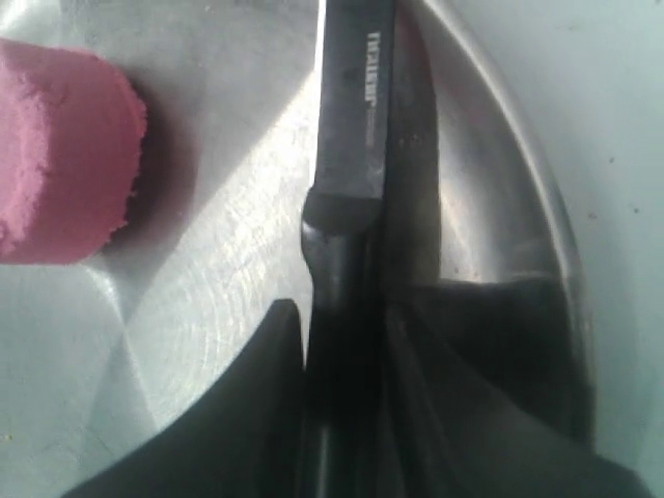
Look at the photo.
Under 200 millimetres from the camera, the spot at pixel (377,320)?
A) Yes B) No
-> A
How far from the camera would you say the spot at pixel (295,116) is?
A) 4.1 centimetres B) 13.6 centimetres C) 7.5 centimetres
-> B
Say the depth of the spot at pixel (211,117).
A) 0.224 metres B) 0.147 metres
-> B
